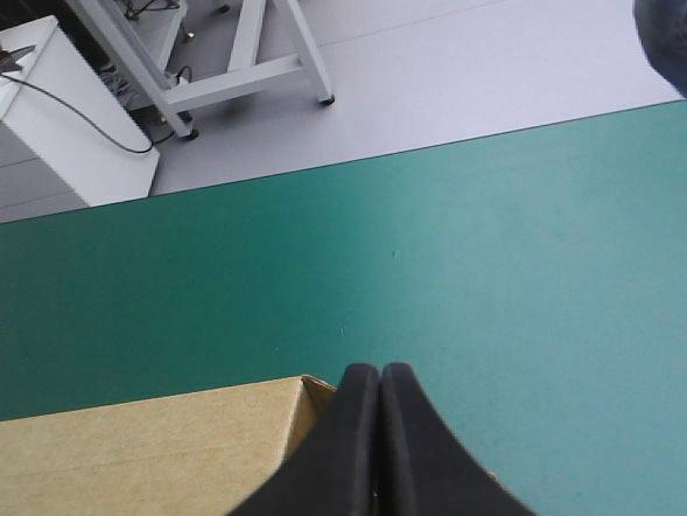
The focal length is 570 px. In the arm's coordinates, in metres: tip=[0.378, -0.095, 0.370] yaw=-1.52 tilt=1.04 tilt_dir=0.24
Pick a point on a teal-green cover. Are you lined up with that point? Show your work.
Teal-green cover: pixel (525, 269)
Where the gripper would land, going straight down: below the image
Gap right in the image: about 0.040 m
Gap up in the image: about 0.239 m
Image right, in the arm's axes = (cos(yaw), sin(yaw)) = (cos(-1.52), sin(-1.52)) = (0.051, -0.999)
Image up, in the arm's axes = (-sin(yaw), cos(yaw)) = (0.999, 0.051)
Move = gap right * image right + gap up * image up = 0.040 * (0.051, -0.999) + 0.239 * (0.999, 0.051) = (0.241, -0.028) m
Goal = tip + move = (0.378, -0.095) + (0.241, -0.028) = (0.619, -0.123) m
Length of the move = sqrt(0.241^2 + (-0.028)^2) = 0.243 m
Lined up (within 0.02 m)? 0.243 >= 0.02, so no
